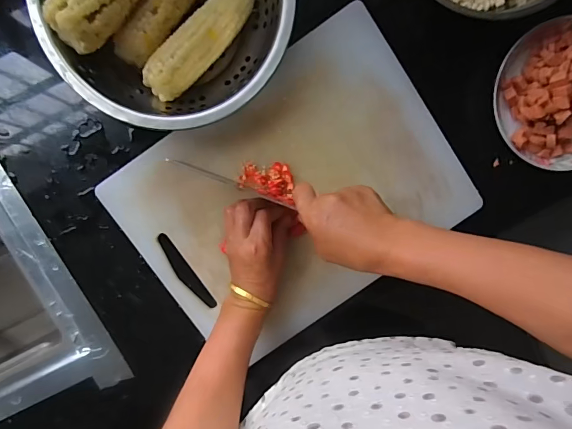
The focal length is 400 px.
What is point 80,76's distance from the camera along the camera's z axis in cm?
44.1

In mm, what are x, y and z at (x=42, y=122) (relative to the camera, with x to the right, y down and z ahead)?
(-298, -109, 505)

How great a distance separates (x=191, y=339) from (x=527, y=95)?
1.690ft

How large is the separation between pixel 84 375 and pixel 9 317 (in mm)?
306

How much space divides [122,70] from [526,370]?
0.497m

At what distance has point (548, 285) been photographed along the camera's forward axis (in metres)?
0.279

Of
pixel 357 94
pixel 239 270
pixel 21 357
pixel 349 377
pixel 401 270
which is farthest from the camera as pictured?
pixel 21 357

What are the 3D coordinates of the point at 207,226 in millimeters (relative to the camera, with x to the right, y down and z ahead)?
(-97, 17, 500)

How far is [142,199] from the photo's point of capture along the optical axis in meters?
0.491

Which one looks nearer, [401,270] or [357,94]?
[401,270]

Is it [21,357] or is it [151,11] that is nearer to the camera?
[151,11]

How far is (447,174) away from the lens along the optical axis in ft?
1.658

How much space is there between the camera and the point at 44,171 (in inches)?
19.91

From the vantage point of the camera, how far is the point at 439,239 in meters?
0.346

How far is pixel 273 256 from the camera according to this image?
1.513 feet

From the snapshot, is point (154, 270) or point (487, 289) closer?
point (487, 289)

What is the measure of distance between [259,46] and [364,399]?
41.1 cm

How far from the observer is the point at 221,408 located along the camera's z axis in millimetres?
376

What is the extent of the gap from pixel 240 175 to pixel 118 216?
15.7 cm

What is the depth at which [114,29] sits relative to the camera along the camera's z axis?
443 millimetres

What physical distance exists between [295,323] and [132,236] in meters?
0.233

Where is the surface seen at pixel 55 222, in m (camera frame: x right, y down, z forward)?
(-0.291, 0.013, 0.508)

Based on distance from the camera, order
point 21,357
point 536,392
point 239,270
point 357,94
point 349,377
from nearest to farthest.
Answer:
point 536,392
point 349,377
point 239,270
point 357,94
point 21,357
